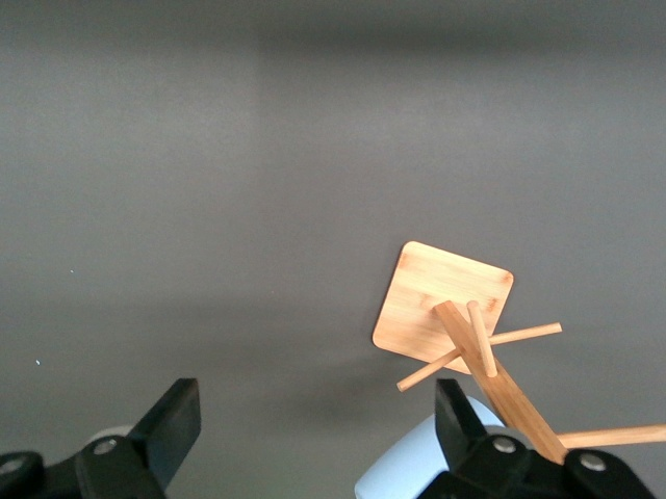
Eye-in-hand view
Depth check: is the pale-blue cup seen at (x=400, y=468) in front of the surface at (x=99, y=465) from the camera's point of view?
No.

In this image, is the surface at (x=190, y=406) over 8 inches away from the camera?
No.

Give me the depth of the surface at (x=75, y=378).
23.9 inches.

What depth would a depth sensor at the camera report for the surface at (x=508, y=176)?
21.3 inches.

What's the range from the camera to the surface at (x=194, y=140)?
21.5 inches.

Estimate the camera's range to the surface at (x=569, y=85).
20.5 inches.

Depth reading at the surface at (x=479, y=152)?
21.2 inches.

how far between the pale-blue cup seen at (x=400, y=468) and the surface at (x=99, y=465)
9.5 inches.

